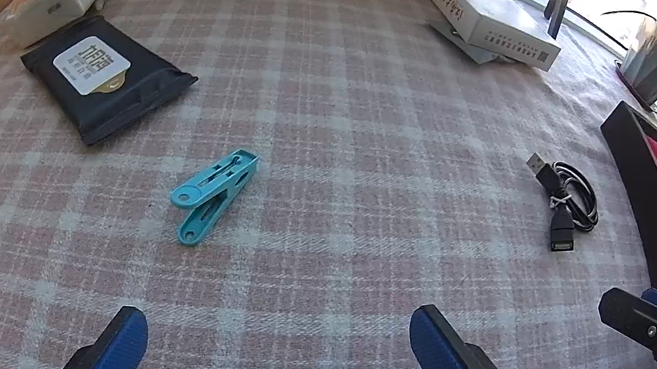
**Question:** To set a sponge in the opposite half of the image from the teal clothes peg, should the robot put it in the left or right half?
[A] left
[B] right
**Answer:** B

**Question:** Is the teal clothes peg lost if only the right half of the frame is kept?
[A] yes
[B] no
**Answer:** A

